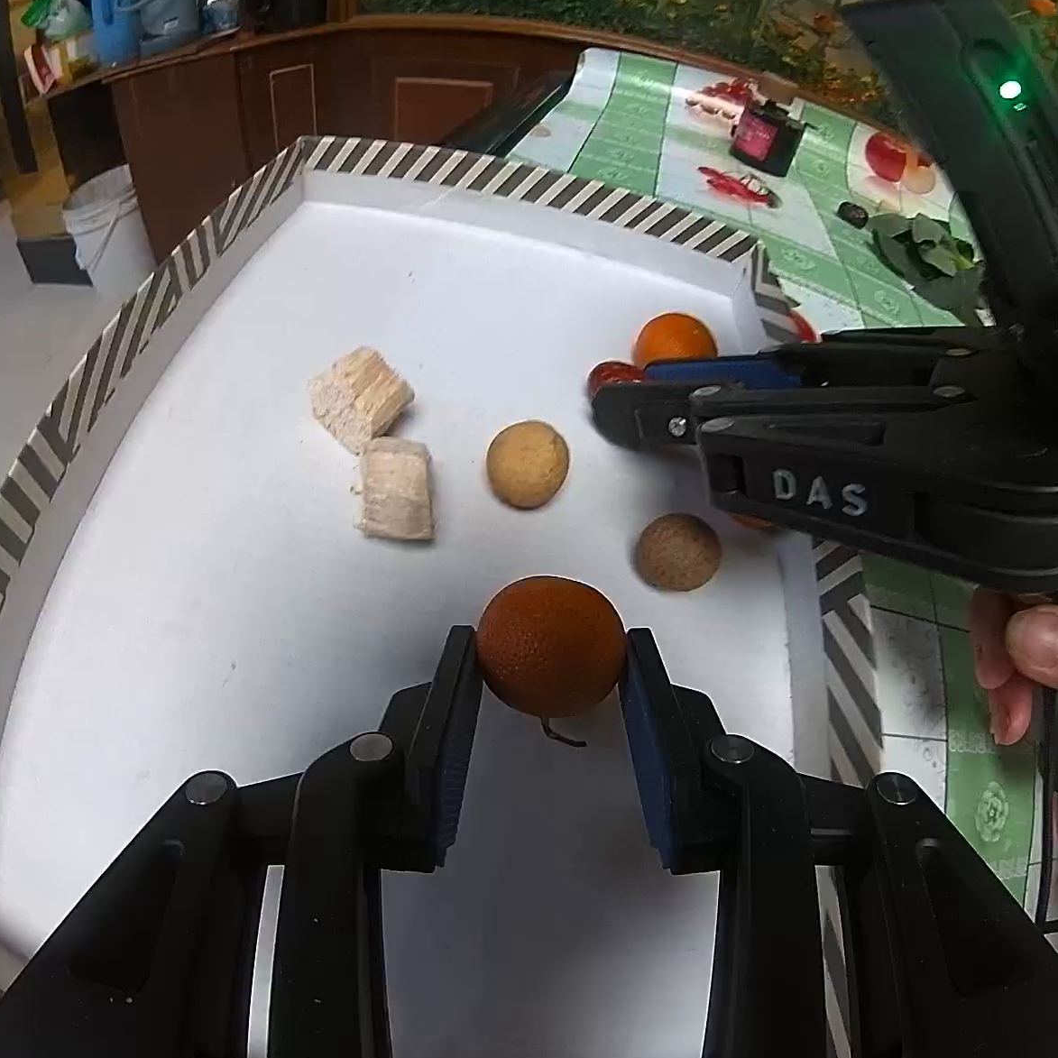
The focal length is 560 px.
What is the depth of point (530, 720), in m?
0.13
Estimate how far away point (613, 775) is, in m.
0.12
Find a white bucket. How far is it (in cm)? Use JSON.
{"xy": [111, 255], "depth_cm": 111.7}
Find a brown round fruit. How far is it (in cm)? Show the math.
Pixel: (547, 639)
Edge pixels: (476, 647), (624, 647)
Span in the image = 624 - 476 = 148 px
Real span ≈ 3.0 cm
Depth = focal length · real span / span in the image = 560 · 3.0 / 148 = 11.4 cm
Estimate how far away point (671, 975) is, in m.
0.10
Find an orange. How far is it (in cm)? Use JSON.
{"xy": [672, 337], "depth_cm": 18.6}
